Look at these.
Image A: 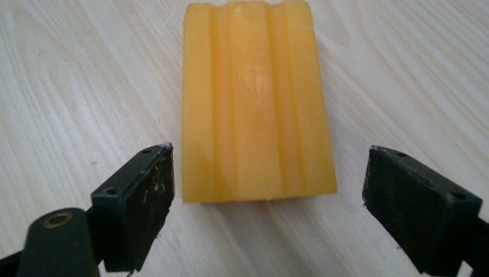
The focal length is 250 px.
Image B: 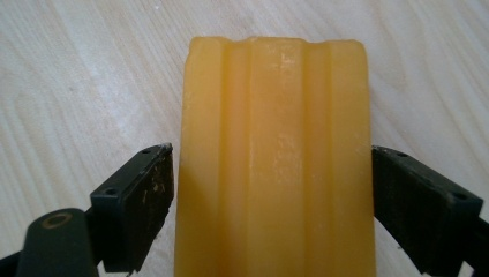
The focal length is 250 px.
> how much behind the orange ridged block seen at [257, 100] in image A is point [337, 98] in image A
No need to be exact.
Estimated 4 cm.
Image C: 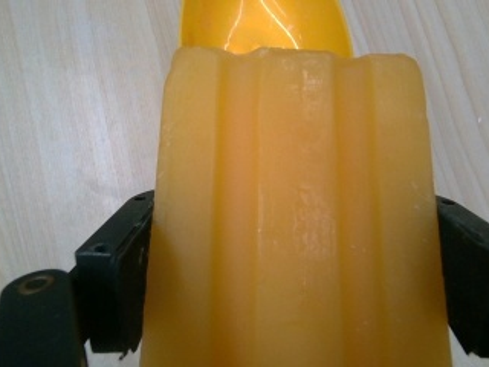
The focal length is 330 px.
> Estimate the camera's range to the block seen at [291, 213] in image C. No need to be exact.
Its depth is about 8 cm.
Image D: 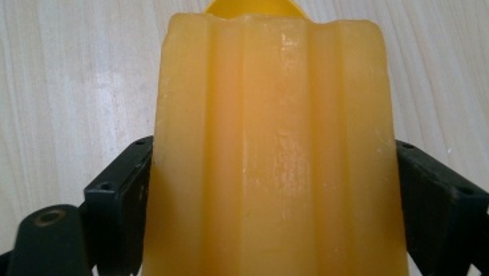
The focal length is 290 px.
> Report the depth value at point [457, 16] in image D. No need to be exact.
The camera is 21 cm from point [457, 16] in image D.
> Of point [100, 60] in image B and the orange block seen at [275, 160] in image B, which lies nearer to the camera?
The orange block seen at [275, 160] in image B sits closer.
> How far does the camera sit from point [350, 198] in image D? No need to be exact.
It's about 8 cm away.
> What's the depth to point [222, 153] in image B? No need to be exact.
Estimated at 8 cm.
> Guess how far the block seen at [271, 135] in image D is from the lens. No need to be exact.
Roughly 8 cm from the viewpoint.
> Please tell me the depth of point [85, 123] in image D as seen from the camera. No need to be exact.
About 19 cm.
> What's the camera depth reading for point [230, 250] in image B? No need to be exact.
Roughly 7 cm.
